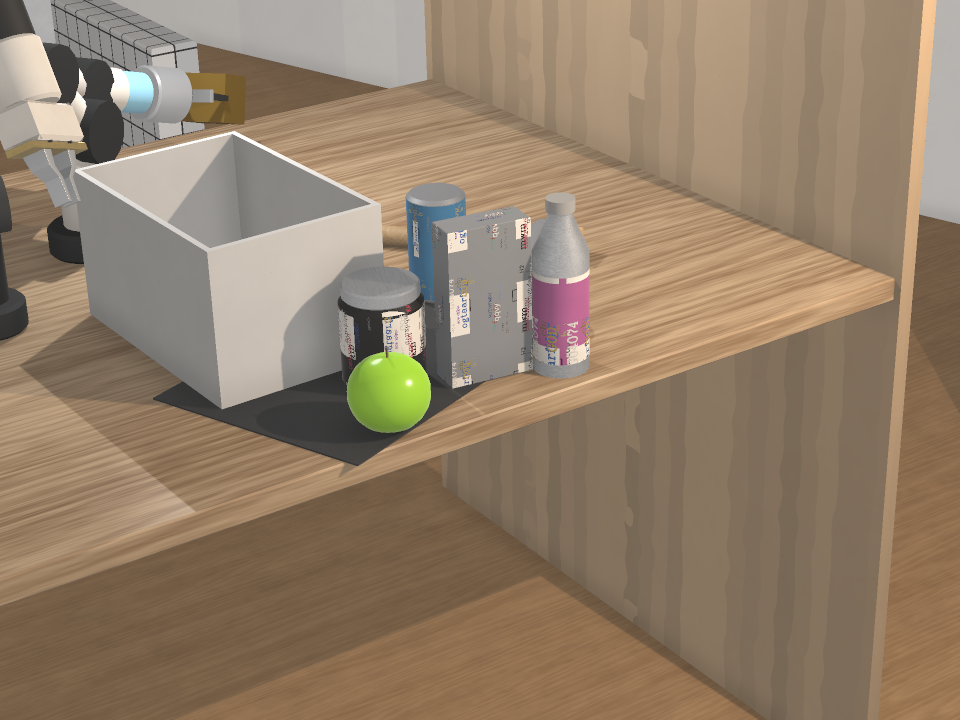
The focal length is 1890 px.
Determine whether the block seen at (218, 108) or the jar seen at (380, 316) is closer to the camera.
The jar.
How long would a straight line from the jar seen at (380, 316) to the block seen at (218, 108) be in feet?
2.3 feet.
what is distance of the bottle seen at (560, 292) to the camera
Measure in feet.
6.2 feet.
